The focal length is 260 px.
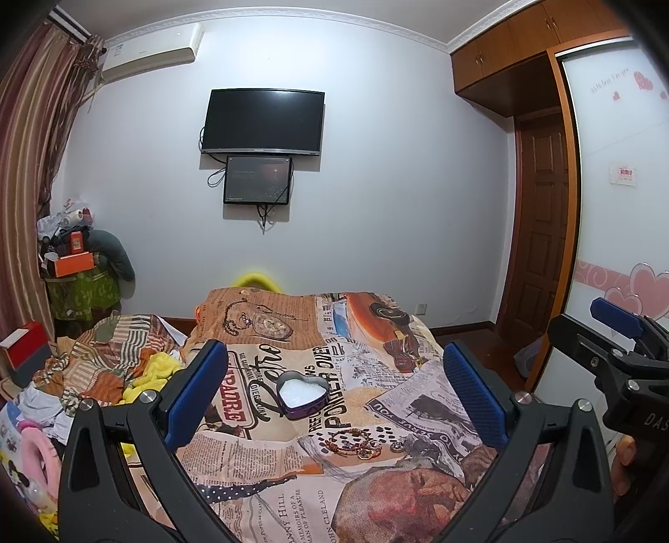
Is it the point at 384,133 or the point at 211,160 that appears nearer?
the point at 211,160

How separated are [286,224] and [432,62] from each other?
1.806m

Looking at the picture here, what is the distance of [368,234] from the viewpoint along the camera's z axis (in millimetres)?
1694

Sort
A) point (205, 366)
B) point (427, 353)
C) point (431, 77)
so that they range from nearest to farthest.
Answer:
point (205, 366)
point (427, 353)
point (431, 77)

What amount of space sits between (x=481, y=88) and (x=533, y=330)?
1948mm

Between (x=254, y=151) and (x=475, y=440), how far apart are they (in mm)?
1606

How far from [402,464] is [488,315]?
2.340 metres

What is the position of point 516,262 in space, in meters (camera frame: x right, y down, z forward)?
(1.565, -0.055, 1.825)

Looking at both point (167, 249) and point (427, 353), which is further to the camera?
point (167, 249)

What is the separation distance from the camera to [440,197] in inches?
69.00

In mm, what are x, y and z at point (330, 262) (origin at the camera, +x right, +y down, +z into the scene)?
(-36, -44, 1682)

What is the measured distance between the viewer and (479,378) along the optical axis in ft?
0.260

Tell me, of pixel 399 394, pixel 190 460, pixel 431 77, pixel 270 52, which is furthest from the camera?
pixel 431 77

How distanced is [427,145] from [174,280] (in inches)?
79.00

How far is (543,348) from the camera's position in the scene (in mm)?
965

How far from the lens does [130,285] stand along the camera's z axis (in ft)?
4.565

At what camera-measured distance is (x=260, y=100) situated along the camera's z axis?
50.49 inches

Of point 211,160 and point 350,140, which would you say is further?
point 350,140

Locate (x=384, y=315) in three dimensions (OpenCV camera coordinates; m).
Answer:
(0.180, 0.172, 0.925)

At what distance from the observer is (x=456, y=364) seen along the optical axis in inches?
3.77

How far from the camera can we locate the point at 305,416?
1.351ft

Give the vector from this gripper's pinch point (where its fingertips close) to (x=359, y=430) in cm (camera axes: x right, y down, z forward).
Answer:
(3.7, 21.7, 21.3)

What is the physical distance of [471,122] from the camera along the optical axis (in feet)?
5.501

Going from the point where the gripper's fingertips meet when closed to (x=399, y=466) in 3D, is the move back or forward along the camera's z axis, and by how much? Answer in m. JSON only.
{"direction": "forward", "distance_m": 0.125}

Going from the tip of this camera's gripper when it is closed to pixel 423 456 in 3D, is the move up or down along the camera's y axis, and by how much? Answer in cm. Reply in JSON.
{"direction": "down", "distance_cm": 22.2}

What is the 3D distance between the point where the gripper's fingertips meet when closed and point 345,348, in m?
0.568

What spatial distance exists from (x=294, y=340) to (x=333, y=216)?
40.94 inches
